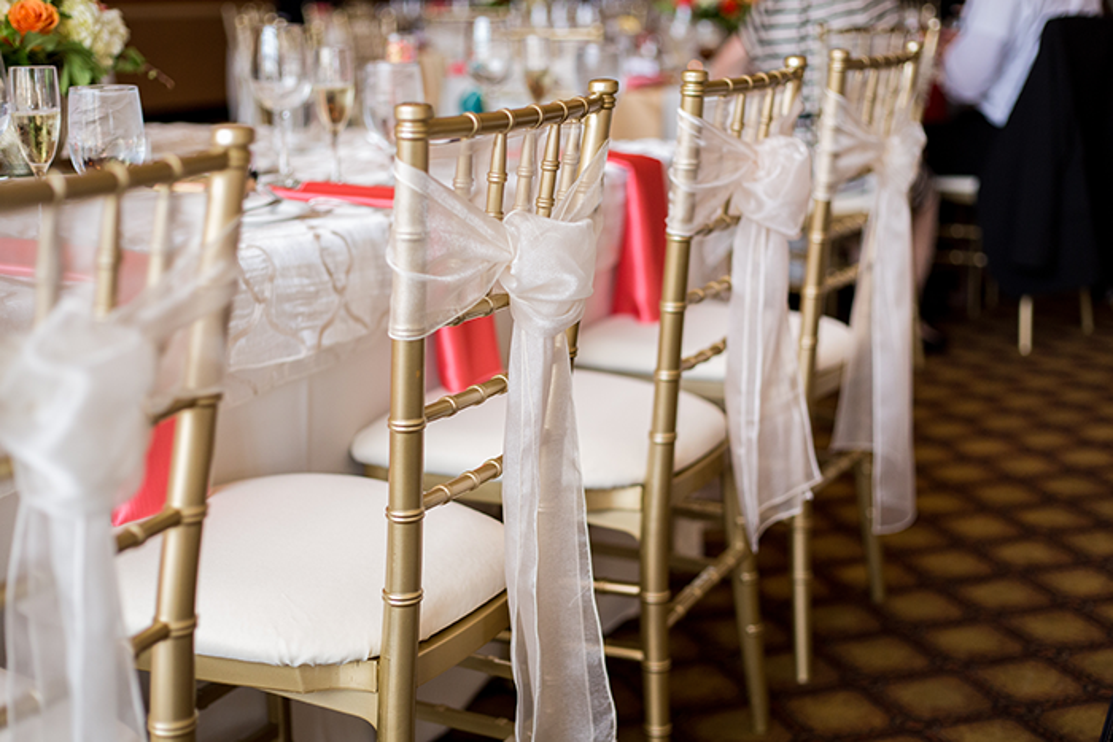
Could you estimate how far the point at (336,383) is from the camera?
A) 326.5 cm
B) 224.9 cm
B
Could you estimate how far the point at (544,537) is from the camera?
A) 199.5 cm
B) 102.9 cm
A
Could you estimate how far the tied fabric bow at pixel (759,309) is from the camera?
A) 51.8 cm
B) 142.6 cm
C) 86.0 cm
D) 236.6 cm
D
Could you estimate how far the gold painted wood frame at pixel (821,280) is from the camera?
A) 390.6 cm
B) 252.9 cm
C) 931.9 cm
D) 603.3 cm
B
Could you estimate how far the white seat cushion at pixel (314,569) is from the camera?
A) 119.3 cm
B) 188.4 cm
B
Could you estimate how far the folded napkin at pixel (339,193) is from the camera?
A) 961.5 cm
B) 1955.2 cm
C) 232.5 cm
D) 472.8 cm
C
